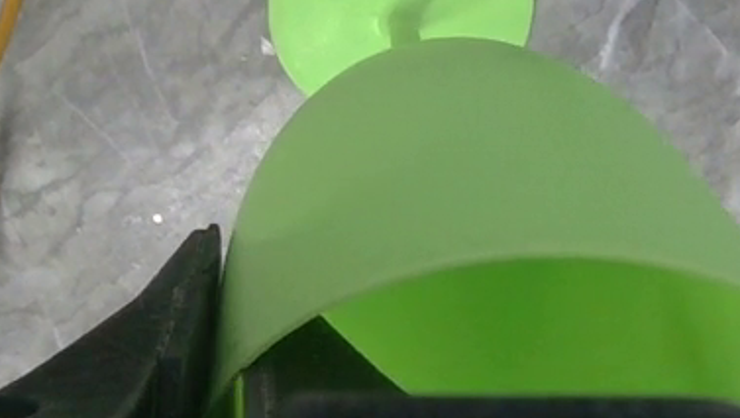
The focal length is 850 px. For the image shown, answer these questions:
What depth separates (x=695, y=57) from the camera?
0.823 feet

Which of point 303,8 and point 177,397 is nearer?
point 177,397

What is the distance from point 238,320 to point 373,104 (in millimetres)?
44

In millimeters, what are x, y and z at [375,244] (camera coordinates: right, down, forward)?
(0, 4, 95)

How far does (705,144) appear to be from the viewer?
0.265 metres

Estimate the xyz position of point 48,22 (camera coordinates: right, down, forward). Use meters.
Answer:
(-0.103, -0.060, 0.260)

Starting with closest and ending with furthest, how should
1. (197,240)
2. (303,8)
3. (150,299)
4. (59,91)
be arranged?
(150,299) < (197,240) < (303,8) < (59,91)

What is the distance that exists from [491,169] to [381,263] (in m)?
0.021

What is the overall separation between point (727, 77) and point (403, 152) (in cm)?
17.4

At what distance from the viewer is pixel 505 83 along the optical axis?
0.125m

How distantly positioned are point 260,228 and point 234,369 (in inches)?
1.18

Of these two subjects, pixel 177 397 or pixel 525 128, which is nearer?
pixel 177 397

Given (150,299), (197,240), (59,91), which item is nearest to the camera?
(150,299)

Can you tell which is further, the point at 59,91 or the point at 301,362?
the point at 59,91

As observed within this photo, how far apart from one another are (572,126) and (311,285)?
0.143ft

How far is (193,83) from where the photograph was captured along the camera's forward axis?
268 millimetres

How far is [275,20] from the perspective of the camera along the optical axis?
247mm

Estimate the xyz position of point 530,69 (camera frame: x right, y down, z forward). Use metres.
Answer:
(0.024, -0.021, 0.131)

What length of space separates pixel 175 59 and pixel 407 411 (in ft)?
0.801

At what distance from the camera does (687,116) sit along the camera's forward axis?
0.261 metres

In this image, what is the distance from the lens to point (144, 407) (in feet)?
0.238

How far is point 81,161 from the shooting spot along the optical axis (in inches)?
11.33

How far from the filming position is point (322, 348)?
0.305 ft
